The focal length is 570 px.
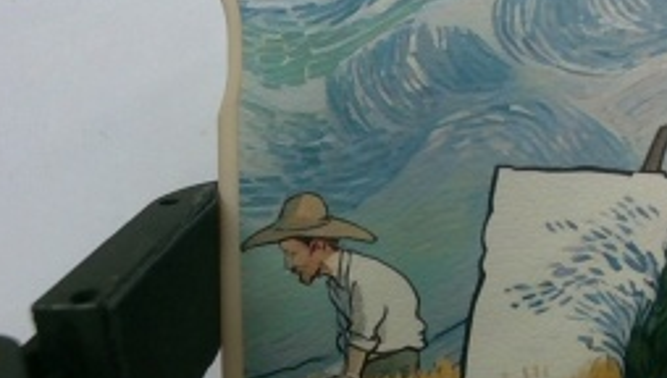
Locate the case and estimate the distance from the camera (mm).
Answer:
(468,182), 77 mm

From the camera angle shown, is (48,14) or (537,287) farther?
(48,14)

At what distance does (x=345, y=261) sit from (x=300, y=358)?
15mm

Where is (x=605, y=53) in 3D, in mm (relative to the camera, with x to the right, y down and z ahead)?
(38, -19, 74)

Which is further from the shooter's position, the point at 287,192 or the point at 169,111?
the point at 169,111

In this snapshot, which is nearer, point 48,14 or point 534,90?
point 534,90

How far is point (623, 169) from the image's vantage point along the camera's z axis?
0.073 metres

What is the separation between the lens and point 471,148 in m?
0.077

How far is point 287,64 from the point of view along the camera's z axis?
0.266 ft

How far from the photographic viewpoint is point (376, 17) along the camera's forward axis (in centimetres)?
7.9

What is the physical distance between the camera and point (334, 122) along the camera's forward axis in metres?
0.080

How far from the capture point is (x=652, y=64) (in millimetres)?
73

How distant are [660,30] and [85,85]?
10.12 inches

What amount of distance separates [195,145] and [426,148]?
18.0cm

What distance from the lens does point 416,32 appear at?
0.255 feet

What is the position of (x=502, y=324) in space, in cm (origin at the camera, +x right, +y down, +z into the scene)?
(2.3, 1.8, 7.6)

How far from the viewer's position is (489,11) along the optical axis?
7.6 centimetres
